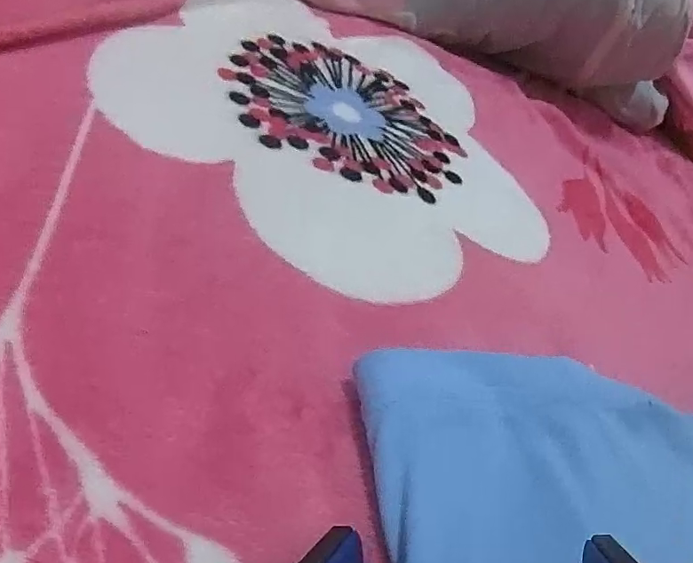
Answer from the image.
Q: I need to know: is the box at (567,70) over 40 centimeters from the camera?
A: This photo doesn't show any box.
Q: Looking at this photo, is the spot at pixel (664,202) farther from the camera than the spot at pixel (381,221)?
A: Yes
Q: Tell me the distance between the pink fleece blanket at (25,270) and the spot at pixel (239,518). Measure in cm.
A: Around 9.3 centimeters, point to point.
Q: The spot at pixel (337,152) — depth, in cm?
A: Around 29.4 centimeters.
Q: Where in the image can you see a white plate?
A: I can't answer that: there isn't a white plate in the photo.
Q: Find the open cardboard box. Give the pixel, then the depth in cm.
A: I can't find the open cardboard box in this picture.
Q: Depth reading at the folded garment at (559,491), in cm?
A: Roughly 18.5 centimeters.
